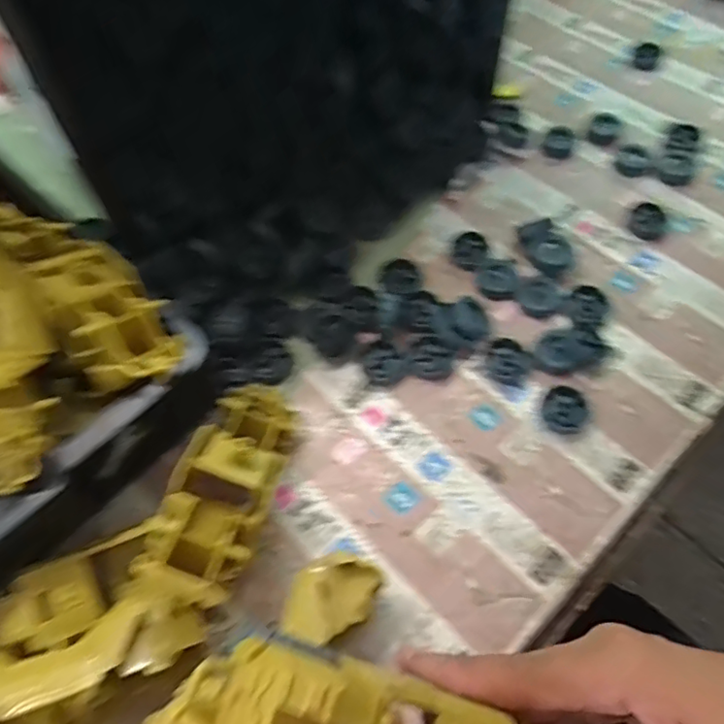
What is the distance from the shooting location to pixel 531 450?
0.463 meters

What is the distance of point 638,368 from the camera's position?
0.488 metres

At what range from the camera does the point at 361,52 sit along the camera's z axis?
0.541m

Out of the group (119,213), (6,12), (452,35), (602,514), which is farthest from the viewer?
(452,35)

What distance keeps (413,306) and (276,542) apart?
0.230 m

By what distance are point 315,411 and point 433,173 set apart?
27.0cm

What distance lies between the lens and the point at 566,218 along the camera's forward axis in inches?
22.05

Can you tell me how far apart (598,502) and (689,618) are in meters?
0.772

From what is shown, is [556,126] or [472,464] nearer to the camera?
[472,464]

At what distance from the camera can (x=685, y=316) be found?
0.505m

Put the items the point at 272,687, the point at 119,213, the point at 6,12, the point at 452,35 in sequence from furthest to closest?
the point at 452,35 → the point at 119,213 → the point at 6,12 → the point at 272,687

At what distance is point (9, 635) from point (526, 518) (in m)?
0.339

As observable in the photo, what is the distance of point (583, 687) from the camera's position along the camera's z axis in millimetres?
253

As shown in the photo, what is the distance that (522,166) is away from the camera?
59.4 cm

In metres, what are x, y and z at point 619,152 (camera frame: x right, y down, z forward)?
(0.251, -0.204, 0.587)

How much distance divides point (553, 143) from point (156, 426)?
0.462 metres

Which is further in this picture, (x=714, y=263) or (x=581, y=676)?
(x=714, y=263)

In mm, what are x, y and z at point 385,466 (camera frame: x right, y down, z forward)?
(18, 80, 461)

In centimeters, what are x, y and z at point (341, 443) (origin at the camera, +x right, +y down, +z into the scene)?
(-1.6, 6.4, 47.3)

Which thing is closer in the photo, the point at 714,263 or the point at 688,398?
the point at 688,398

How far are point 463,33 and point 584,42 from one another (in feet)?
0.634

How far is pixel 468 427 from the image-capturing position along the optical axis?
1.559 ft

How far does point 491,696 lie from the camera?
0.264 m
